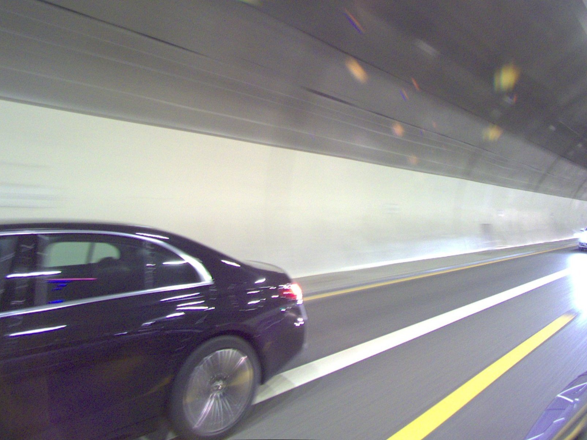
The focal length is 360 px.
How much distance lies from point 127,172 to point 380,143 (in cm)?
707

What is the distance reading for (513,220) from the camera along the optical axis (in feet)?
65.3

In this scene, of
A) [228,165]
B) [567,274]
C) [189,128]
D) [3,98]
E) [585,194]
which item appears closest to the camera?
[3,98]

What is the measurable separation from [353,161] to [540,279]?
17.6 ft

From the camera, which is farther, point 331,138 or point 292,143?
point 331,138

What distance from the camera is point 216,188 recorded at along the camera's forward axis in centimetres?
747

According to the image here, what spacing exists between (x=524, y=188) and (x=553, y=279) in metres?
13.0

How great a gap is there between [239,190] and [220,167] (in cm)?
67

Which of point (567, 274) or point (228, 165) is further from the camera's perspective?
point (567, 274)

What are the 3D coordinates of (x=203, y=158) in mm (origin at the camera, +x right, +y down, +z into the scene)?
(-1790, -1178, 7139)

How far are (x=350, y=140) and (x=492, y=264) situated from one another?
6.29 meters

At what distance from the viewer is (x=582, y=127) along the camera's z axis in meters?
19.4

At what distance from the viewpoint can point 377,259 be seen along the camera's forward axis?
11.1 metres

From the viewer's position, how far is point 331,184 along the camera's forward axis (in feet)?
32.4

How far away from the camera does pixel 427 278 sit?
9.17m

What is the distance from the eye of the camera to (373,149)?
10565mm

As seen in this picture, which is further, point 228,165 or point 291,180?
point 291,180

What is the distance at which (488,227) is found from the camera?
57.1 ft

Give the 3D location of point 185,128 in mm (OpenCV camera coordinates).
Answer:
(-2034, -1654, 6710)

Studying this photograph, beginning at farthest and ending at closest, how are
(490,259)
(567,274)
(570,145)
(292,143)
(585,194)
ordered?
(585,194), (570,145), (490,259), (567,274), (292,143)

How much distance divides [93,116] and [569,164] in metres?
26.7

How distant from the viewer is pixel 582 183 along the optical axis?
27.8 meters

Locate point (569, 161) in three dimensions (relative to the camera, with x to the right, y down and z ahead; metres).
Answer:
(16.63, -3.40, 22.79)
